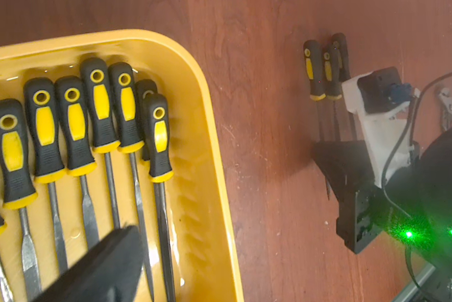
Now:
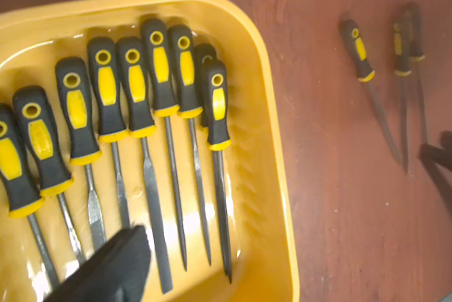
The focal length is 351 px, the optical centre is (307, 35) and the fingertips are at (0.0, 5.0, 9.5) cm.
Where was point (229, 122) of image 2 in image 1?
[171, 154]
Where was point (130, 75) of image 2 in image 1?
[69, 114]
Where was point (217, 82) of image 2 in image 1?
[159, 115]
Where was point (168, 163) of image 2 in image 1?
[108, 200]
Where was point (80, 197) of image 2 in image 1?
[13, 243]
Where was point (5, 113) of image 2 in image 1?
out of view
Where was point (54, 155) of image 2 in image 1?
out of view
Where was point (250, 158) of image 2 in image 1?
[193, 187]
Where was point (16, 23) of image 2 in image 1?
out of view
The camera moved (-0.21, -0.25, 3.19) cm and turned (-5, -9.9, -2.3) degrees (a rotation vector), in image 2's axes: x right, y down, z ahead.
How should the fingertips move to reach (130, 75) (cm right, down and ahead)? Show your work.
In image 1: (69, 114)
Lens distortion: small
With the camera's turn undone = (69, 114) rotated by (5, 9.9, 2.3) degrees = (149, 69)
Disparity in x = 149 − 130 = 19 px
Pixels from centre = 149 − 307 = -158 px
Depth = (focal length × move right − pixels from centre × move ahead) ÷ disparity = (351 × (-0.21) − (-158) × 3.19) ÷ 19 = (-73.71 − (-504.02)) ÷ 19 = 430.31 ÷ 19 = 22.6 cm
Right of the camera ≈ -11.4 cm
Down from the camera ≈ 2.4 cm
Offset = (right, down, depth) − fingertips = (-11.4, 2.4, 22.6) − (0.0, 5.0, 9.5) = (-11.4, -2.6, 13.1) cm
Between the fingers? no
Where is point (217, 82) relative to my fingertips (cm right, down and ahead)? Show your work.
In image 1: (159, 115)
Lens distortion: small
With the camera's turn undone = (159, 115) rotated by (5, 9.9, 2.3) degrees = (226, 75)
Disparity in x = 226 − 217 = 9 px, too small to triangulate
Depth by eye ≈ 24.6 cm
Right of the camera ≈ -6.3 cm
Down from the camera ≈ 3.1 cm
Offset = (right, down, depth) − fingertips = (-6.3, 3.1, 24.6) − (0.0, 5.0, 9.5) = (-6.3, -1.9, 15.1) cm
Between the fingers? no
